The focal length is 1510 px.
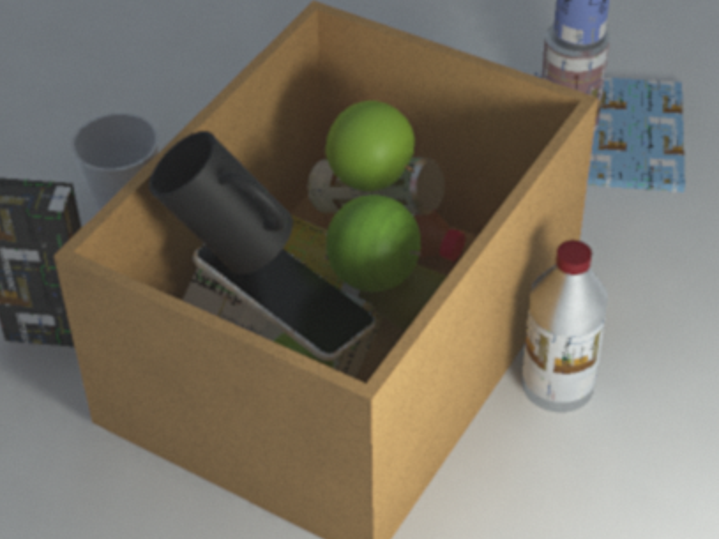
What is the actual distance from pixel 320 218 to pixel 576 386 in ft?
1.14

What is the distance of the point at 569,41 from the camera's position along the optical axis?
154.1cm

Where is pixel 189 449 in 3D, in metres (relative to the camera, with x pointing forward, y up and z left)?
(1.315, -0.157, 0.148)

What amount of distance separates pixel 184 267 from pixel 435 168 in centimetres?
25.4

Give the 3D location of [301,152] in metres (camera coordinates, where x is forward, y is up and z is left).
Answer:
(1.535, 0.119, 0.059)

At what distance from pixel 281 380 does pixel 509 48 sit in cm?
72.5

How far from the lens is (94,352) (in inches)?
50.90

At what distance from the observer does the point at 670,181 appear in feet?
5.19

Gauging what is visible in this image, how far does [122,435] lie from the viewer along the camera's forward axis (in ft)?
4.48

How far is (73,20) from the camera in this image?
1809mm

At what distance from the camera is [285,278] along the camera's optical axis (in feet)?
4.34

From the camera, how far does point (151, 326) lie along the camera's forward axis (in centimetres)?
121.4

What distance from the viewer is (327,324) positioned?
4.255 feet

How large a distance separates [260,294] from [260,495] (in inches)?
6.84

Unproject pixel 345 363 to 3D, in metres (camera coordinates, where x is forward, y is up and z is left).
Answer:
(1.348, -0.084, 0.013)

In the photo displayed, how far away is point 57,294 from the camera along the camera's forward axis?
4.568ft
